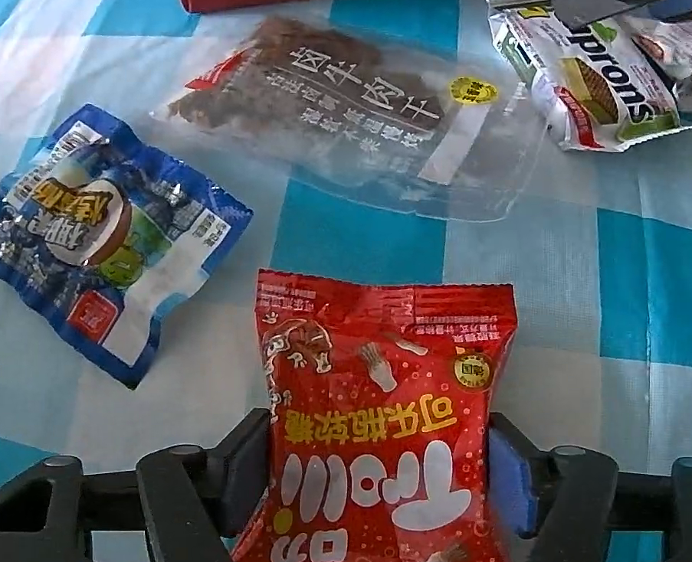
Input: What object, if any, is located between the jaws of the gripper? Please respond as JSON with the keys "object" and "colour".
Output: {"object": "snack packet", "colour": "red"}
Input: Guess how far the wafer packet at (598, 81) is from the lens. [centimeters] Digits only.
Output: 19.5
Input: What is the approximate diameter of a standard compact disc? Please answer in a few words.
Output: About 12 centimetres
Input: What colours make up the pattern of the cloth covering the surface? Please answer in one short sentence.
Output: The cloth is patterned in blue and white.
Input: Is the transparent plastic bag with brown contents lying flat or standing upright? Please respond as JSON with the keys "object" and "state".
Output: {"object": "transparent plastic bag", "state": "lying flat"}
